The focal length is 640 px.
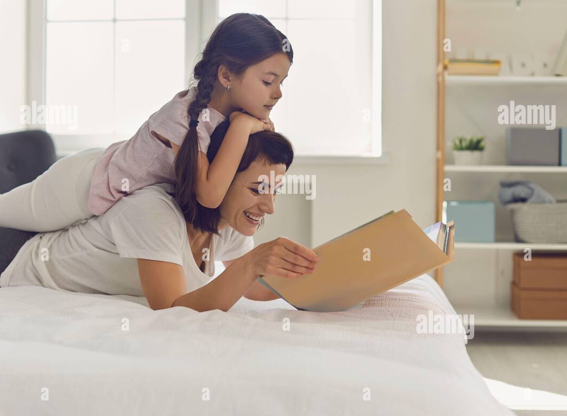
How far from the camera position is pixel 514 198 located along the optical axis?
268 centimetres

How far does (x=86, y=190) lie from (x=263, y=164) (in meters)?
0.39

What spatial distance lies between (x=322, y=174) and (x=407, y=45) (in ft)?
2.27

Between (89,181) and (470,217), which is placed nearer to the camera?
(89,181)

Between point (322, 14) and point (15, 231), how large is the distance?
199cm

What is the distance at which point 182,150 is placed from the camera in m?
1.29

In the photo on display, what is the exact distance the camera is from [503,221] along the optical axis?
290 centimetres

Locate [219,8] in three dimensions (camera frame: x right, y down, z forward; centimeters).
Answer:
(-30, -94, 302)

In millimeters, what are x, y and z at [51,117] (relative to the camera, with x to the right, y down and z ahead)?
(-1139, -443, 3166)

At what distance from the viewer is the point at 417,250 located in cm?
99

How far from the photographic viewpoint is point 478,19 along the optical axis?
2.89 meters

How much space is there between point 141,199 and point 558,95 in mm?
2312

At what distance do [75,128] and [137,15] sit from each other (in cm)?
62

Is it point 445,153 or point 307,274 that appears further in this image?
point 445,153

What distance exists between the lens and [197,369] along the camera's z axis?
2.38 feet

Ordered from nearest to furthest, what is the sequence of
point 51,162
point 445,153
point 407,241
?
point 407,241, point 51,162, point 445,153

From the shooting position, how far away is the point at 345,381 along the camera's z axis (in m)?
0.68

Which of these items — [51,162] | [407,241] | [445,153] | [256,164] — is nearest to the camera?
[407,241]

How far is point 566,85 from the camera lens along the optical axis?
287cm

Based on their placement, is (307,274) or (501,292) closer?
(307,274)

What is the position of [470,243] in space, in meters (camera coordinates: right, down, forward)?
(0.76, 0.15, 2.63)

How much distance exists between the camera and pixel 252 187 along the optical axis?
1241mm

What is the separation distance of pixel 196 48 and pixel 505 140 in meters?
1.48
